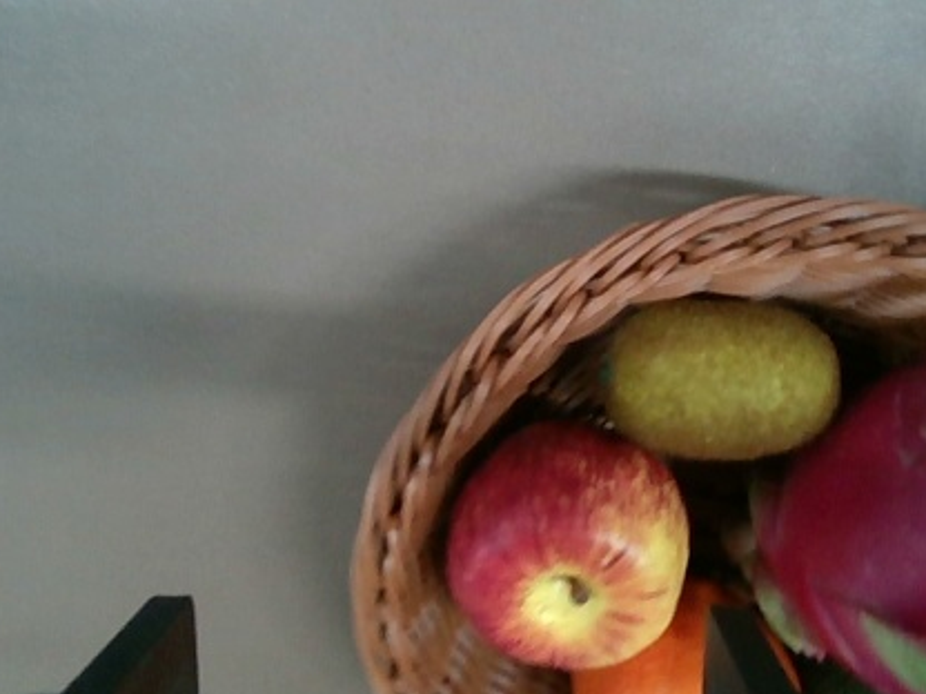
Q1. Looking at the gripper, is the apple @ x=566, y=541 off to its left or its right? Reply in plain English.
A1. The apple @ x=566, y=541? right.

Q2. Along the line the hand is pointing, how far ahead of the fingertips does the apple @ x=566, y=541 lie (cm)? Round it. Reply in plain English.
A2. Estimated 7 cm.

